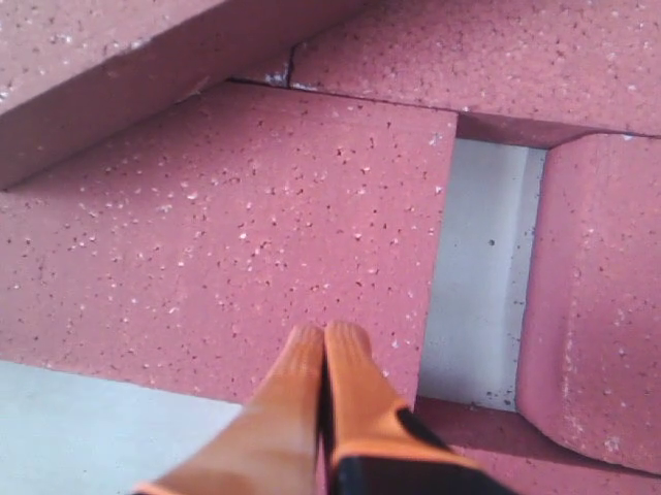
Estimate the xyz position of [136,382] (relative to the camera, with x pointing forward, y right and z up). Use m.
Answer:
(0.194, -0.073, -0.059)

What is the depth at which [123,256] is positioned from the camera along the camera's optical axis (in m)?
0.195

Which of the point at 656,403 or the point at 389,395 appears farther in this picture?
the point at 656,403

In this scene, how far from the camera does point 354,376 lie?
0.090 meters

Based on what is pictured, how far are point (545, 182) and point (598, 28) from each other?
0.217 ft

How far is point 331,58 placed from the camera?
7.44 inches

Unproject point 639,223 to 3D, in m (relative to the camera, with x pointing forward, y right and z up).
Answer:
(0.180, 0.109, 0.001)

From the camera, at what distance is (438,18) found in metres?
0.186

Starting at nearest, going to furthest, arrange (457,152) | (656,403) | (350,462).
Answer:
(350,462) < (656,403) < (457,152)

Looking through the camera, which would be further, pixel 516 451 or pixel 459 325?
pixel 459 325

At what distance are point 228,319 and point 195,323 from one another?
13 millimetres

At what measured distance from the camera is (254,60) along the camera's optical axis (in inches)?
7.25

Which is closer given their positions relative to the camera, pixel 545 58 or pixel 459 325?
pixel 545 58

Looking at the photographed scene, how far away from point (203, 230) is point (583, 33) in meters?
0.154

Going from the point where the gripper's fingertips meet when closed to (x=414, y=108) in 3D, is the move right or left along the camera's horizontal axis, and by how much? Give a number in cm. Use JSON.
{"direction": "right", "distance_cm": 3.2}

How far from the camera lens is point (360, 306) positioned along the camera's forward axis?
0.188 meters

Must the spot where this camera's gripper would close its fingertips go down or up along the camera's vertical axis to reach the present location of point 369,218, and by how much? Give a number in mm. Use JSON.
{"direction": "up", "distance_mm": 35}

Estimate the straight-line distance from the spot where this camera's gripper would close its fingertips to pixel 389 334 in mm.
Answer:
71

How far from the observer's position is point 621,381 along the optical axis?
0.180 meters

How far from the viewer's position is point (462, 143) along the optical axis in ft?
0.765

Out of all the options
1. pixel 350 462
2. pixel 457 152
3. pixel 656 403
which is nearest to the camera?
pixel 350 462

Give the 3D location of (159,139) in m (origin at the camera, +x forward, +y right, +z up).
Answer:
(0.194, -0.064, 0.033)

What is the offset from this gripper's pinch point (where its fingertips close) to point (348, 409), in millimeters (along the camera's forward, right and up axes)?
(-40, 4, 3)

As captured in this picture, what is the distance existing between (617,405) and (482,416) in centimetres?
5.6

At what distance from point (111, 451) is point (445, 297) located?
174mm

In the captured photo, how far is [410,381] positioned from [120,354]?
0.109 m

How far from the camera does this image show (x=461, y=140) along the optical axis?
23.3cm
